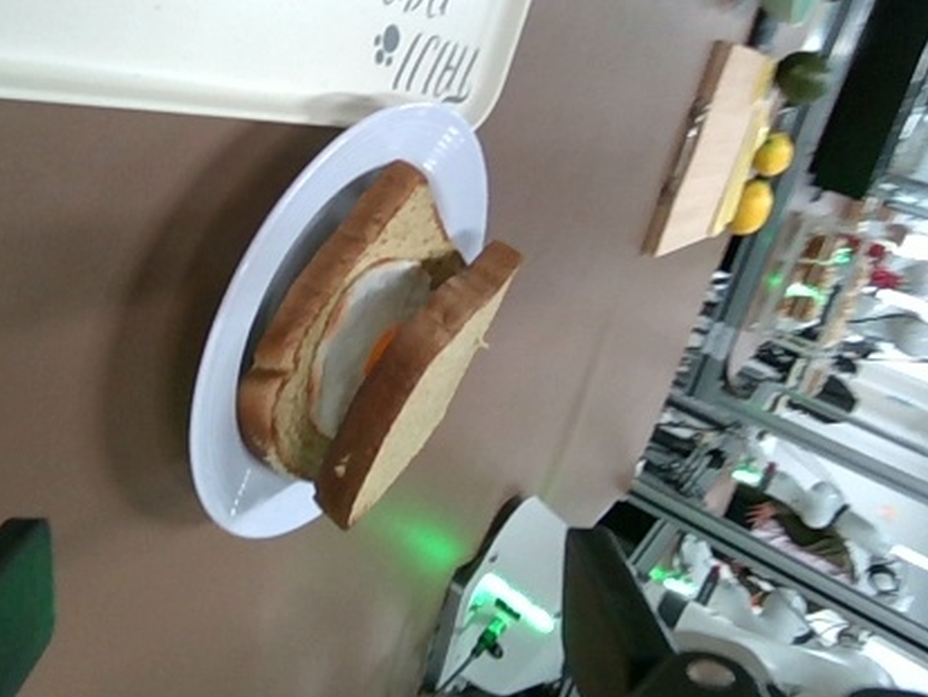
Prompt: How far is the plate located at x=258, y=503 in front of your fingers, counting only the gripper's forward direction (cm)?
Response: 22.7cm along the approach axis.

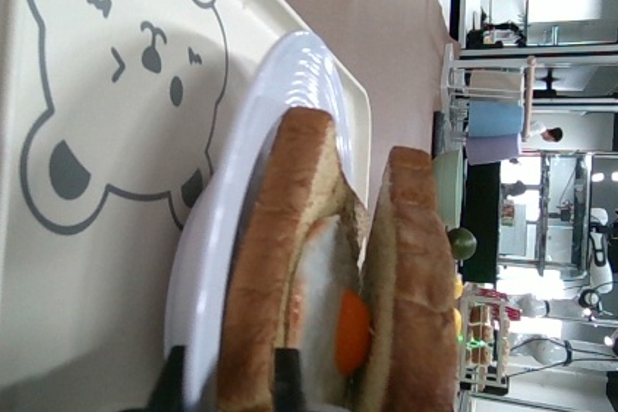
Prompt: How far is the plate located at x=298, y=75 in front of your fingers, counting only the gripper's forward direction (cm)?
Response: 6.5cm along the approach axis.

